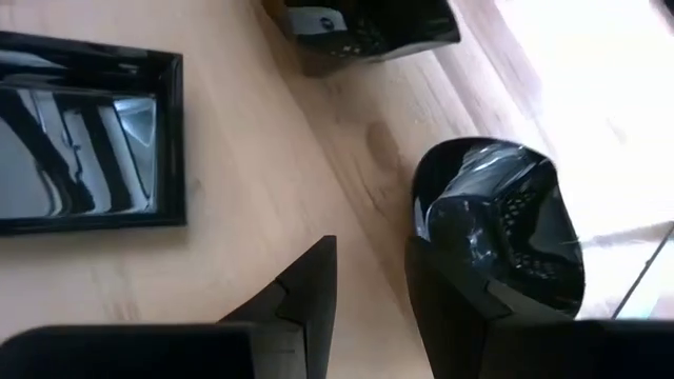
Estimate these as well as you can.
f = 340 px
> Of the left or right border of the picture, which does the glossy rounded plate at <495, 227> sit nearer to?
right
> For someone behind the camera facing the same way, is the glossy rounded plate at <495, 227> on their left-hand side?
no
